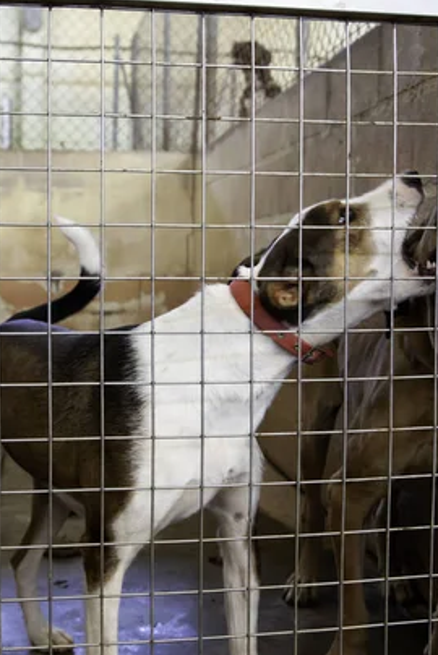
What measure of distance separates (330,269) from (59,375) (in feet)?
2.78

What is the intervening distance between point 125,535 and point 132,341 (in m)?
0.48

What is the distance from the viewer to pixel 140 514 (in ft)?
6.85

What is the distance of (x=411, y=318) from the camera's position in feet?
8.50

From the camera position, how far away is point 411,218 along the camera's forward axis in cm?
222

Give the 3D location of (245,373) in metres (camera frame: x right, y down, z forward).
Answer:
(0.06, 0.11, 2.16)

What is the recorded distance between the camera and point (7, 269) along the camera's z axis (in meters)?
6.73

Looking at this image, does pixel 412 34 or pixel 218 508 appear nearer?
pixel 218 508

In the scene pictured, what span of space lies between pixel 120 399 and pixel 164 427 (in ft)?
0.45

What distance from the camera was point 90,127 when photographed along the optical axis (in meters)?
8.68

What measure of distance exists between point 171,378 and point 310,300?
0.39 metres

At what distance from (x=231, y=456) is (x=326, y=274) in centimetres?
51

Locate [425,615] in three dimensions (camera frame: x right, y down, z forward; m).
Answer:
(0.73, 1.02, 3.20)

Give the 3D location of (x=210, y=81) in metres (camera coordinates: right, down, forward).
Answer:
(-0.07, -2.00, 7.18)

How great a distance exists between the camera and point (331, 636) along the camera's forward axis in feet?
9.85

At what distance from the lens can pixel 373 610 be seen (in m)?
3.28

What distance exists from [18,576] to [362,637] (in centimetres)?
112

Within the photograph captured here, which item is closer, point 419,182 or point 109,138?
point 419,182

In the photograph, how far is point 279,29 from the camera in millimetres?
5420

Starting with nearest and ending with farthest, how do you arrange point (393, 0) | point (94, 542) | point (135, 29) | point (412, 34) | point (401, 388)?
point (393, 0) < point (94, 542) < point (401, 388) < point (412, 34) < point (135, 29)

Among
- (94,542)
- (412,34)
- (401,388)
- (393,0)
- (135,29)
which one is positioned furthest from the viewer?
(135,29)

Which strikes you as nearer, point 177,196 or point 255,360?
point 255,360

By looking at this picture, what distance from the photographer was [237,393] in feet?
7.12
